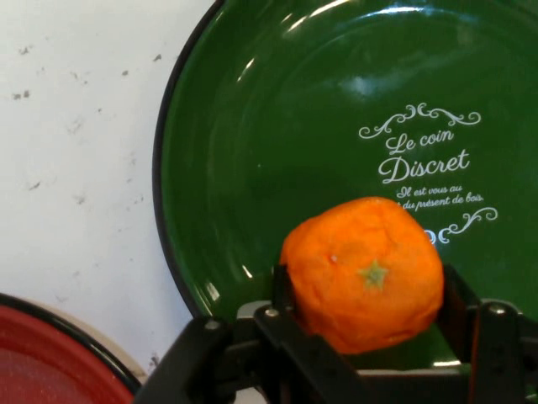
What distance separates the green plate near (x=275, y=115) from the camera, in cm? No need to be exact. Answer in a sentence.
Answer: I'd estimate 24 centimetres.
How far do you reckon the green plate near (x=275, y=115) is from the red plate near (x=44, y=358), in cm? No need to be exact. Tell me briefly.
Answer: approx 15 centimetres
